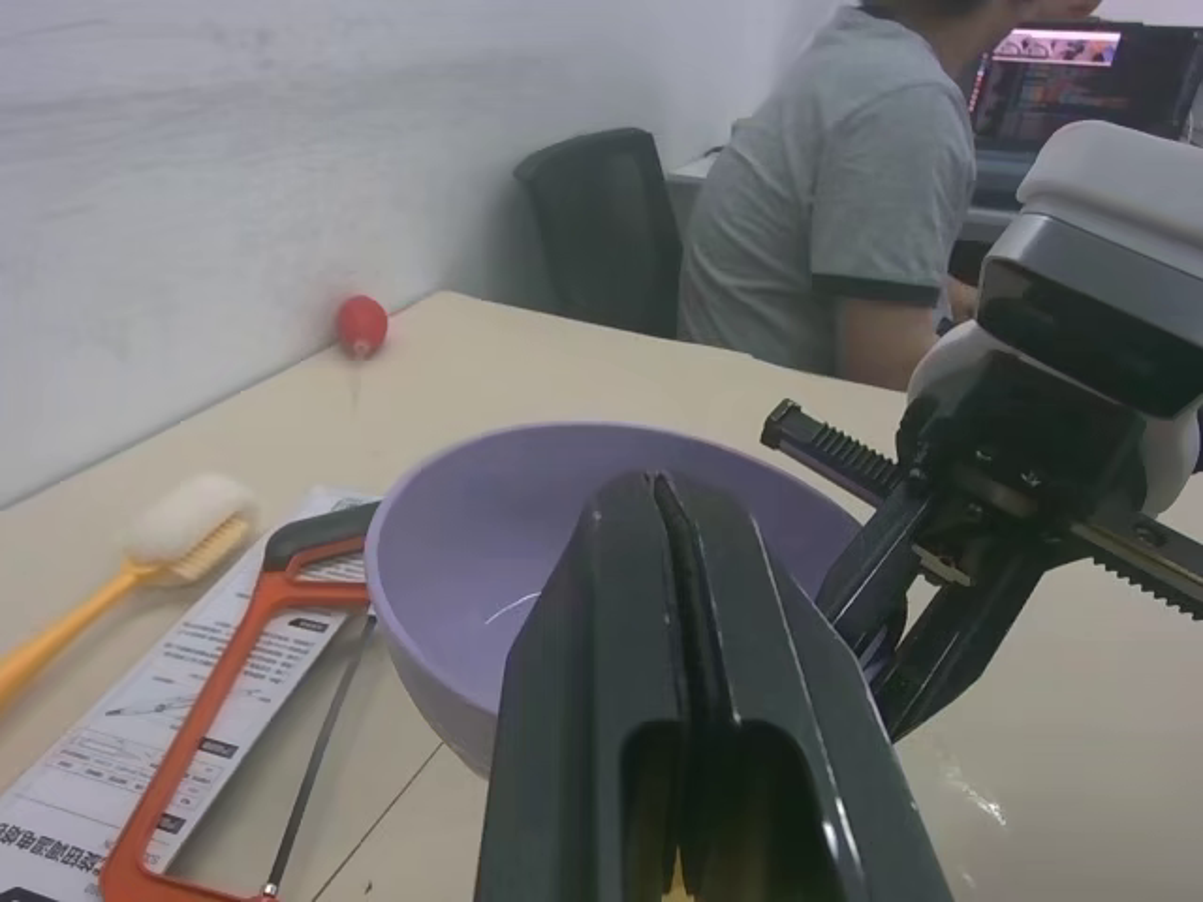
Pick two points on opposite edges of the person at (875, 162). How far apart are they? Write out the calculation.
True span ≈ 25.9 cm
Endpoints: (761, 107), (969, 208)
Span in pixels = √((969 − 761)² + (208 − 107)²) = 231 px
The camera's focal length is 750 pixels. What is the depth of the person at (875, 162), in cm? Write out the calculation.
Distance = focal length × true span / span in pixels = 750 × 25.9 / 231 = 84.1 cm
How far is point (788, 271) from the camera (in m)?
0.866
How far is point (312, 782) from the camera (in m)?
0.326
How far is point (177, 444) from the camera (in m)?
0.585
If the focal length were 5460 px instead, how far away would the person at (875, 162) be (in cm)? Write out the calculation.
Distance = focal length × true span / span in pixels = 5460 × 25.9 / 231 = 612.2 cm
